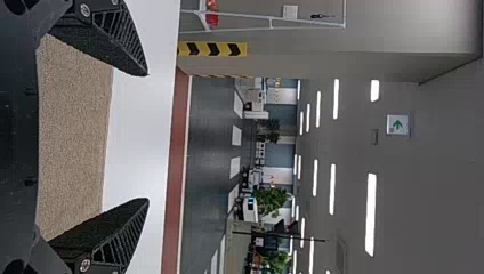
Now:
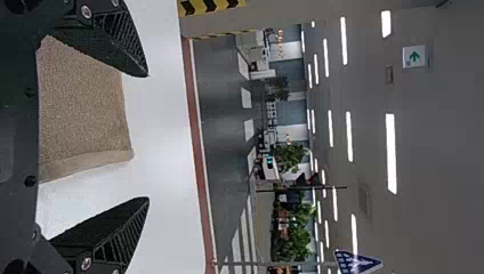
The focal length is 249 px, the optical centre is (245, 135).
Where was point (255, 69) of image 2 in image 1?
[249, 109]
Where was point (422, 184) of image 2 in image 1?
[398, 250]
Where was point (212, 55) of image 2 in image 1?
[210, 91]
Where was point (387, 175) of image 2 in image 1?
[365, 234]
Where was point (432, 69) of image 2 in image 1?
[413, 138]
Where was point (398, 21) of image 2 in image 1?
[385, 91]
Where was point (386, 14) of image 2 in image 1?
[375, 83]
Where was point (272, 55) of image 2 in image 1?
[267, 98]
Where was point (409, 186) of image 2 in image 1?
[386, 249]
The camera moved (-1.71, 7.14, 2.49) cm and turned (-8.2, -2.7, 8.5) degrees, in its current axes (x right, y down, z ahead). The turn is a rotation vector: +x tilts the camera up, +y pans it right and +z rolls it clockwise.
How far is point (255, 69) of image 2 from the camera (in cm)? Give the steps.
In image 1: (249, 109)
Lens distortion: small
With the camera's turn undone = (249, 109) rotated by (8.2, 2.7, -8.5) degrees = (254, 71)
Shift in y = 71 - 69 = 2 px, too small to triangulate
Estimated depth ≈ 893.9 cm
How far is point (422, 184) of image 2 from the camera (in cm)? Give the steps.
In image 1: (398, 250)
Lens distortion: small
With the camera's turn undone = (398, 250) rotated by (8.2, 2.7, -8.5) degrees = (419, 188)
Shift in y = 188 - 184 = 4 px, too small to triangulate
Estimated depth ≈ 306.5 cm
